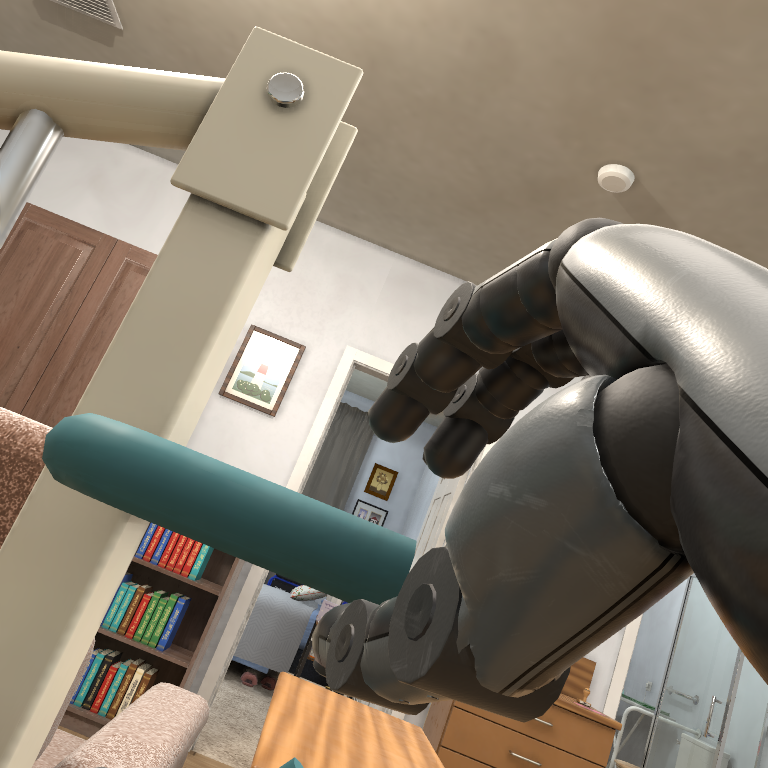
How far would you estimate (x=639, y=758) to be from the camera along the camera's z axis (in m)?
6.036

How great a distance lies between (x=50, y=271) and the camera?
9.771 ft

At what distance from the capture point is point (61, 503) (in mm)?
367

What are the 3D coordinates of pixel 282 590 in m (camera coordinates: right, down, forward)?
(-0.903, 1.836, 5.914)

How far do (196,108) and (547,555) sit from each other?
1.424 feet

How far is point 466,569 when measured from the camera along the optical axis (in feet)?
0.318

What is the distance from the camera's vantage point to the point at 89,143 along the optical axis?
378.3cm

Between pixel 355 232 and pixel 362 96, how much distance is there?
114.3 centimetres

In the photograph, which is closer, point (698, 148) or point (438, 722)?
point (698, 148)

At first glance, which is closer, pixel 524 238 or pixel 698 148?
pixel 698 148

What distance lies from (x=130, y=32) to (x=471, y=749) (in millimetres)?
3380

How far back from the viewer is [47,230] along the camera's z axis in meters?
3.030

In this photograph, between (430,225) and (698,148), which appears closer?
(698,148)

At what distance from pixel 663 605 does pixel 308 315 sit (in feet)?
16.752

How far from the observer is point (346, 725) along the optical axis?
136.0 cm

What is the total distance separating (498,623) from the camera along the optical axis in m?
0.094

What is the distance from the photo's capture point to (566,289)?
0.116 metres

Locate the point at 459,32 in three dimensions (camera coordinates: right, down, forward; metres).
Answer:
(0.248, -1.153, 2.181)

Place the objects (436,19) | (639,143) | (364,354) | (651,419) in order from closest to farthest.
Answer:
(651,419) → (436,19) → (639,143) → (364,354)

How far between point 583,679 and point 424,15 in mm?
3028

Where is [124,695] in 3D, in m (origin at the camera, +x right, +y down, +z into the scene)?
(-1.120, 1.345, 2.871)

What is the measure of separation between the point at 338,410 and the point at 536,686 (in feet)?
23.007

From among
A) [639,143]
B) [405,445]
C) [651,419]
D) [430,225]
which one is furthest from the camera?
[405,445]
